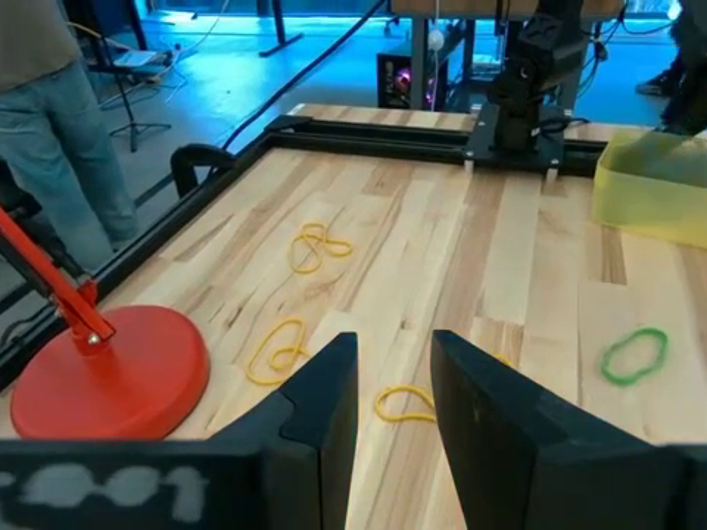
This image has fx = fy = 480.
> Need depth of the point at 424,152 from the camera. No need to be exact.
68 cm
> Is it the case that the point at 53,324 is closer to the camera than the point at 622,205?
yes
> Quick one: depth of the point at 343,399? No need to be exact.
8 cm
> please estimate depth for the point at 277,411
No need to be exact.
7 cm
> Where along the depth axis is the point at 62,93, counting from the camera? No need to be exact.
155 cm
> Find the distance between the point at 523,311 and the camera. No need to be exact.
43 cm
